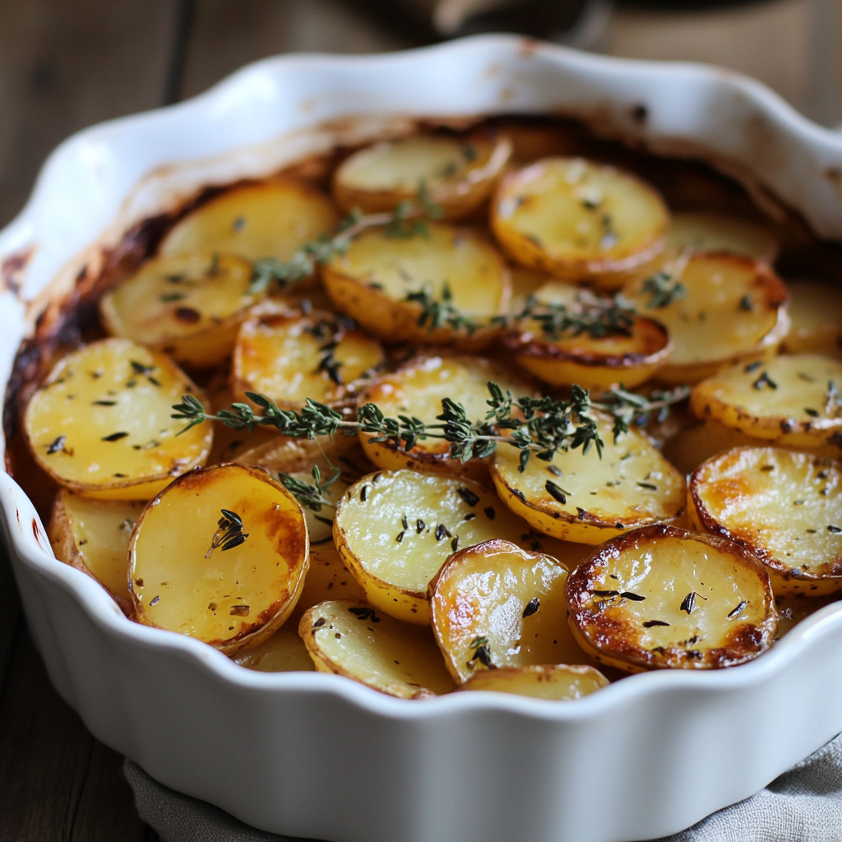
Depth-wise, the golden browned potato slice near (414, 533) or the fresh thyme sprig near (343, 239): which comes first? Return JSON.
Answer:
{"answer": "golden browned potato slice"}
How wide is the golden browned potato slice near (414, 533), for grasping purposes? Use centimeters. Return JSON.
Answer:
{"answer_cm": 3.8}
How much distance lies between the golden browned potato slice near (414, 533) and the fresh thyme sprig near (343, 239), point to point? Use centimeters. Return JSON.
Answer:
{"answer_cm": 10.3}
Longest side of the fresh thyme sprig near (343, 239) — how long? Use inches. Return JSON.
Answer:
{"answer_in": 2.2}
